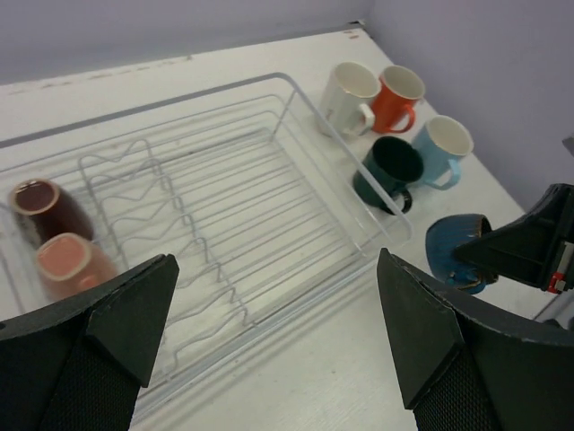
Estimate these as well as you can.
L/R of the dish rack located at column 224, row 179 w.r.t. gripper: left
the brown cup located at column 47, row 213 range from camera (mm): 336
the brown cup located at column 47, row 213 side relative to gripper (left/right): left
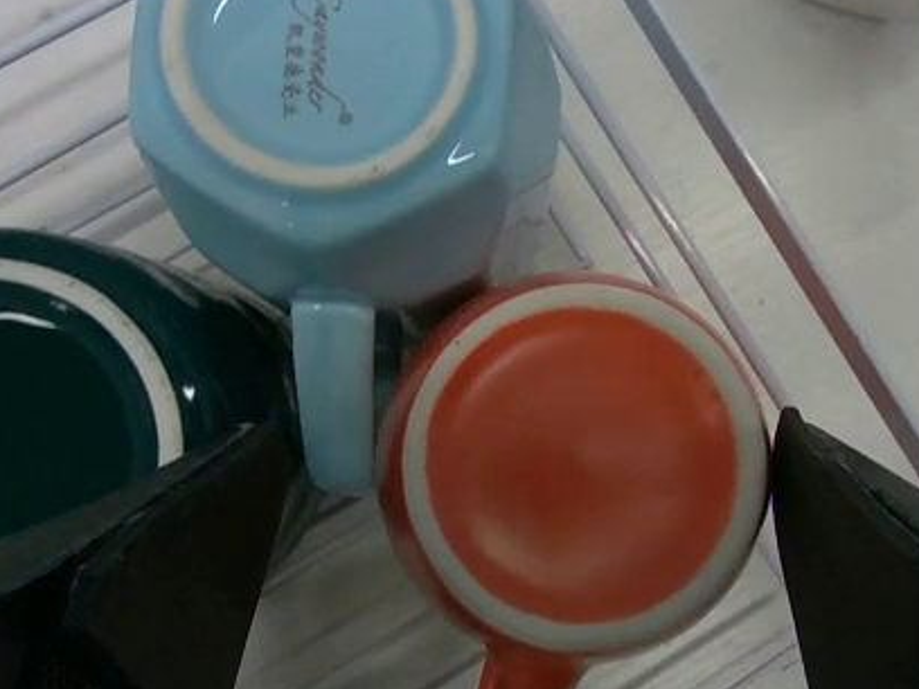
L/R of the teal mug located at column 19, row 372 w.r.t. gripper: left
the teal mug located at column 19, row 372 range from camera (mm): 148
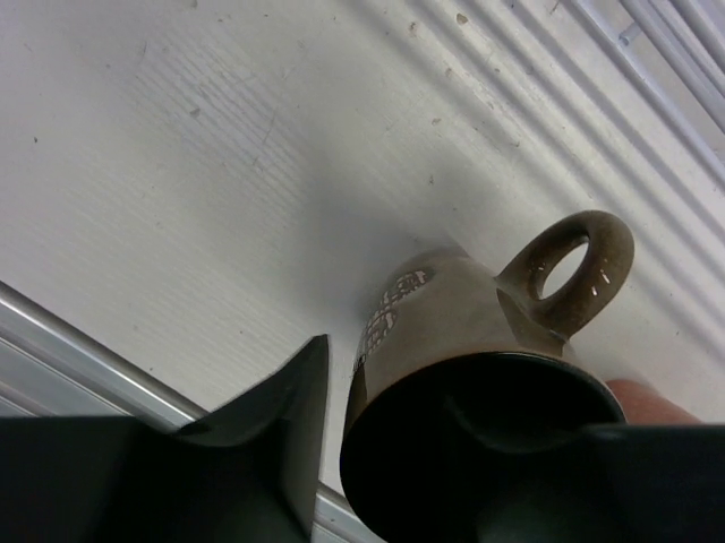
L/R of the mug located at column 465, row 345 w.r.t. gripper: right
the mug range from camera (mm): 91
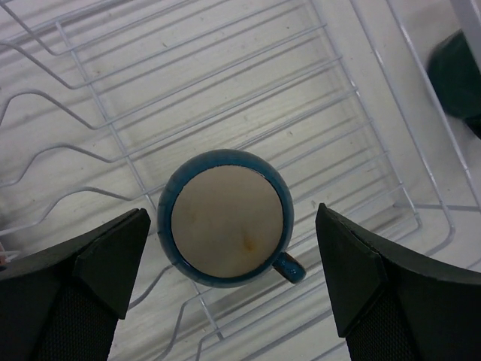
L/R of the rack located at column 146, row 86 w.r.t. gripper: left
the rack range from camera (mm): 242
